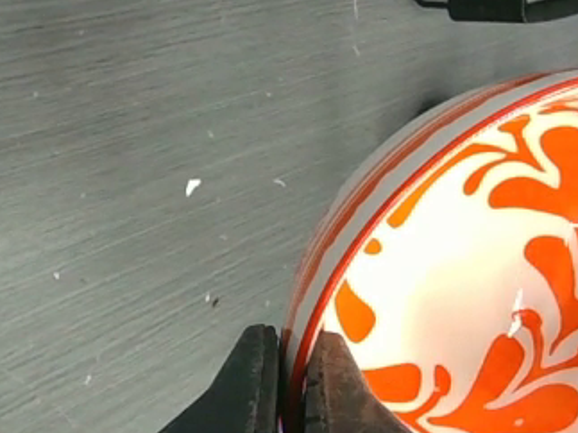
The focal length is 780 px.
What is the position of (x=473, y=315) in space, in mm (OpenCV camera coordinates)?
(41, 22, 172)

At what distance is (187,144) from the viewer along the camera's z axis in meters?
0.376

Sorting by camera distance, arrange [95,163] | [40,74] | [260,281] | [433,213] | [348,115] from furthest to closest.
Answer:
1. [348,115]
2. [260,281]
3. [95,163]
4. [40,74]
5. [433,213]

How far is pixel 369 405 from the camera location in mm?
98

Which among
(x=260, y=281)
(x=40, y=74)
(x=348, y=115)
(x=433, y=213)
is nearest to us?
(x=433, y=213)

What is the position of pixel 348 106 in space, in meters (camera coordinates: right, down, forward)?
(0.036, -0.065, 0.466)

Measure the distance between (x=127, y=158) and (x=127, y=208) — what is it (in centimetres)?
2.3

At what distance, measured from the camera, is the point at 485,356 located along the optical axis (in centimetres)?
17.5

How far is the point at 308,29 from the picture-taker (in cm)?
42.5

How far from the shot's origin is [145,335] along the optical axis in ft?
1.251

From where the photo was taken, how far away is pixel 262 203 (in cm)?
42.7

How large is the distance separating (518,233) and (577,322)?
28 millimetres

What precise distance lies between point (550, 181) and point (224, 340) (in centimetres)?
29.0

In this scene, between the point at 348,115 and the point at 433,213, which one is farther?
the point at 348,115

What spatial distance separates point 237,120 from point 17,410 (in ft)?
0.572

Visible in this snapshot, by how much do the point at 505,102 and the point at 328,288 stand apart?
4.0 centimetres

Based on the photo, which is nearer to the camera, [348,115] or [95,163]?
[95,163]

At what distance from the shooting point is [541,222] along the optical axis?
0.165 metres

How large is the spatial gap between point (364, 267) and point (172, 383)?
27.9 centimetres

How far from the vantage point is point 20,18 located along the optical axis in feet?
0.983

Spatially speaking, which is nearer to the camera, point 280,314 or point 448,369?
point 448,369

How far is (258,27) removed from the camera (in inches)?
15.59

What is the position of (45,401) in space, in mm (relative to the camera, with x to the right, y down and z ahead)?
(-109, 83, 344)
